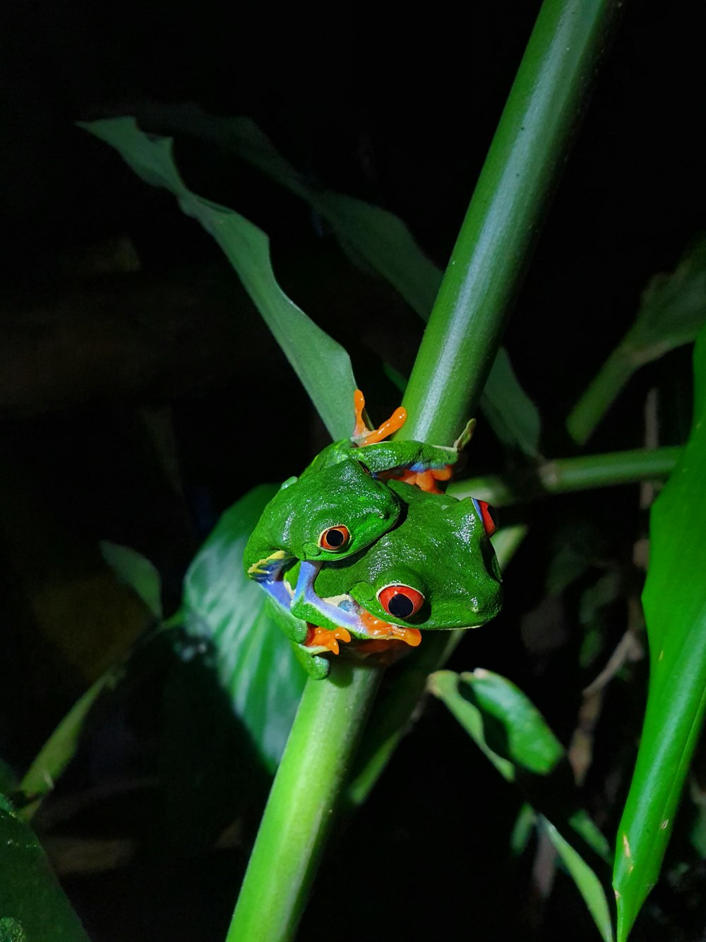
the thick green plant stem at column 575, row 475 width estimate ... 0.6 centimetres.
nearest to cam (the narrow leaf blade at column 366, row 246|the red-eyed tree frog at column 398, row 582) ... The red-eyed tree frog.
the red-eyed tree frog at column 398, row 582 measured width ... 2.8 centimetres.
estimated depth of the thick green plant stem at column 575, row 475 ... 14.8 centimetres.
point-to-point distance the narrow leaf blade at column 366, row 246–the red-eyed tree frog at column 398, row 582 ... 7.2 centimetres.
